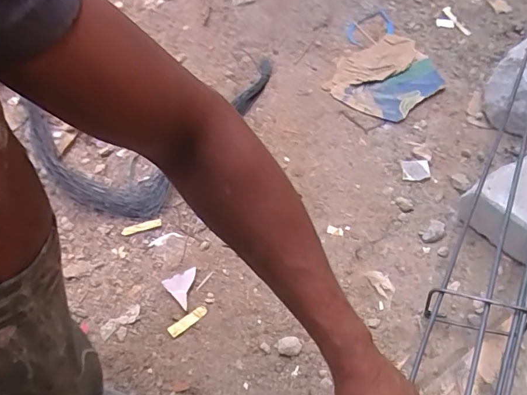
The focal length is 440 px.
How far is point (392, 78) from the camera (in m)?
0.811
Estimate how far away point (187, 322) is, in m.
0.598
